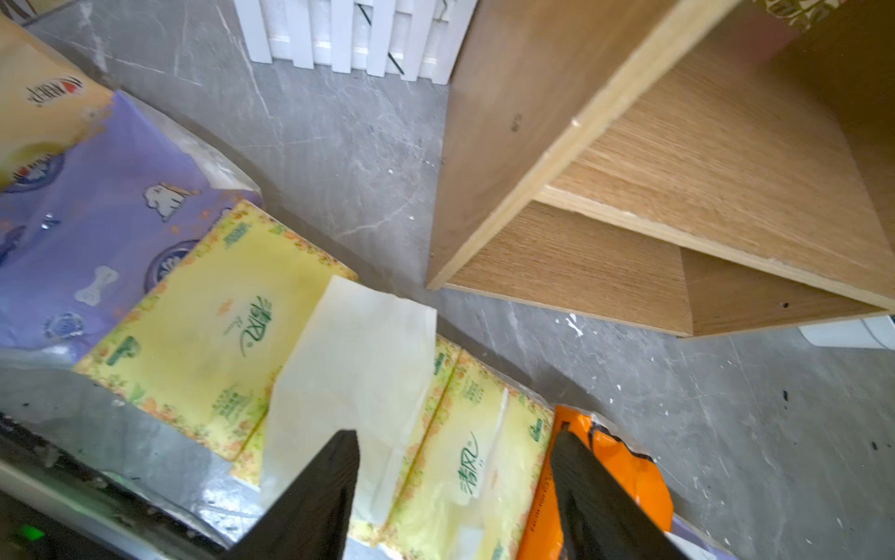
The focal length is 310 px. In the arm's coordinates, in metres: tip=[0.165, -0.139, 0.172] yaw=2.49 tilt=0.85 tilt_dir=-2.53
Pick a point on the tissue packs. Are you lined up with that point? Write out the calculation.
Tissue packs: pixel (203, 330)
Spot straight below the gripper: (392, 416)
Gap right in the image ≈ -0.108 m
Gap up in the image ≈ 0.045 m
Image right, in the arm's axes = (cos(yaw), sin(yaw)) = (cos(2.49), sin(2.49)) = (-0.795, 0.606)
Image up, in the arm's axes = (-sin(yaw), cos(yaw)) = (-0.606, -0.795)
Move = gap right × image right + gap up × image up = -0.108 × (-0.795, 0.606) + 0.045 × (-0.606, -0.795) = (0.059, -0.101) m
Target = tip + move = (0.165, -0.139) + (0.059, -0.101) = (0.224, -0.240) m
Distance to move = √(0.059² + (-0.101)²) = 0.117 m
Lined up (within 0.02 m)? 0.117 ≥ 0.02, so no
